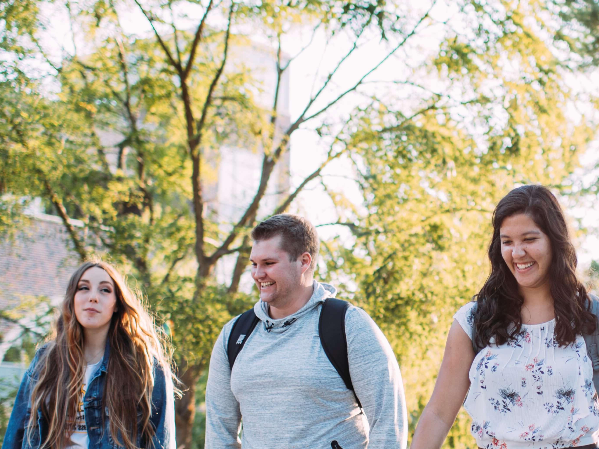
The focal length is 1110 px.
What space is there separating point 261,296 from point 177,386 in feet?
23.1

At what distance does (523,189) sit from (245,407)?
126cm

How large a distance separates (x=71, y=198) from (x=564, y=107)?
522 cm

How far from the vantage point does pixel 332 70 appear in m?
12.3

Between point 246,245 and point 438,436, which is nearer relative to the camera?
point 438,436

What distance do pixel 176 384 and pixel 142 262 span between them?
2190 millimetres

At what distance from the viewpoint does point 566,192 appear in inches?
808

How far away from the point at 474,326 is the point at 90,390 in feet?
4.93

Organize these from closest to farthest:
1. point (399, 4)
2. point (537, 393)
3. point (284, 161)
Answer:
point (537, 393) < point (399, 4) < point (284, 161)

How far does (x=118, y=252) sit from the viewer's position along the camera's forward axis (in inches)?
483

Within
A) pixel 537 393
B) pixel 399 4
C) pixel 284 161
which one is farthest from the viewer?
pixel 284 161

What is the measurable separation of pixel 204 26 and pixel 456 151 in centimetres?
309

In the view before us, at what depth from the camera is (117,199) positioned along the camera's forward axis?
12.6m

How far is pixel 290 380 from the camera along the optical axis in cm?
388

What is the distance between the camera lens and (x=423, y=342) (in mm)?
11315

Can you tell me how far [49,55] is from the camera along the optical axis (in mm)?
12001

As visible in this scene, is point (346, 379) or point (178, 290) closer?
point (346, 379)

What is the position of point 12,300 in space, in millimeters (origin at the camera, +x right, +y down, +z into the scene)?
(-3763, 1020, 15324)

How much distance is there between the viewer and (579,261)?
12.2ft

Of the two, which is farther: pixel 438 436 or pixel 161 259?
pixel 161 259

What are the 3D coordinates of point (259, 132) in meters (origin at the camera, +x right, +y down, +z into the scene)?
(-0.46, -1.08, 13.45)

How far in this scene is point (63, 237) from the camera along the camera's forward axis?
1352 centimetres

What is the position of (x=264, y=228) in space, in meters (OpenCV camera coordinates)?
(-0.12, 0.02, 4.09)
